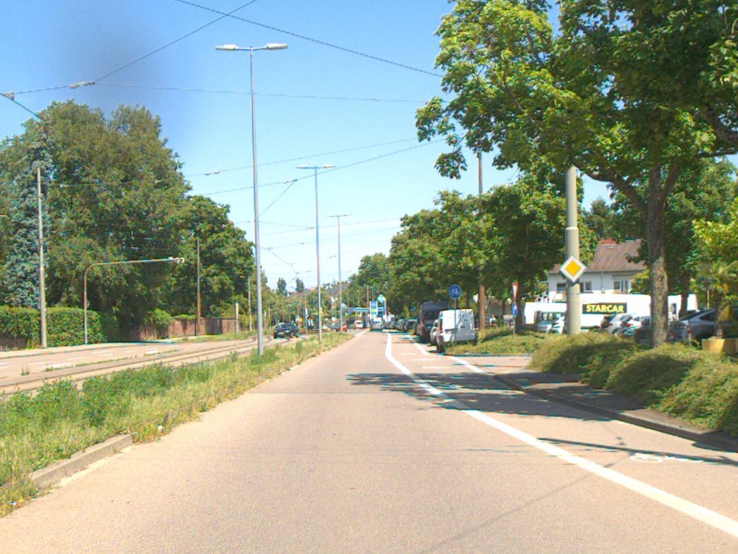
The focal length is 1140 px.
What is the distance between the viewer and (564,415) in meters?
17.9

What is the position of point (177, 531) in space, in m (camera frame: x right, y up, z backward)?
(-1.40, -1.77, -8.21)

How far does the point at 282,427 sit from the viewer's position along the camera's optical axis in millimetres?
16021

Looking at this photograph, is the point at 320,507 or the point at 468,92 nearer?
the point at 320,507

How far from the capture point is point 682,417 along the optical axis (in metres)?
16.2

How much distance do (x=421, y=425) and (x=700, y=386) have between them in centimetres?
411

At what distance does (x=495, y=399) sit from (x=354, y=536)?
13.2 m

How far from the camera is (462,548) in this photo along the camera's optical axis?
7.85m

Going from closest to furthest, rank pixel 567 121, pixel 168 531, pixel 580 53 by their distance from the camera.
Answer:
1. pixel 168 531
2. pixel 580 53
3. pixel 567 121

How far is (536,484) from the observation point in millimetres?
10751

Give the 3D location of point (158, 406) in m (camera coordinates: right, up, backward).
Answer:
(-3.12, -1.82, -16.74)

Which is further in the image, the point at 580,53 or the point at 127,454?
the point at 580,53

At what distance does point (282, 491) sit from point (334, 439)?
4303 mm

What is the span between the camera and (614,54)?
17653mm

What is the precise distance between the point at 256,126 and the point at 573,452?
1028 inches

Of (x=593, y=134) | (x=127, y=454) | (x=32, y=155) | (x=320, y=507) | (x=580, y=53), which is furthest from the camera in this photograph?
(x=32, y=155)

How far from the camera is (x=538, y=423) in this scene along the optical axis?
1664 cm

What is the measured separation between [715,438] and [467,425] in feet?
11.2

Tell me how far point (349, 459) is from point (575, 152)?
13106 millimetres

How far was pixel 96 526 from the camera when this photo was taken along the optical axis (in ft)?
27.4

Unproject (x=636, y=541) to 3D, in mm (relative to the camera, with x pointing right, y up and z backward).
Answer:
(1861, -1752, -7939)

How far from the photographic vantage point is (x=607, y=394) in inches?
811

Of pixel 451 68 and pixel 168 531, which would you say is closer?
pixel 168 531
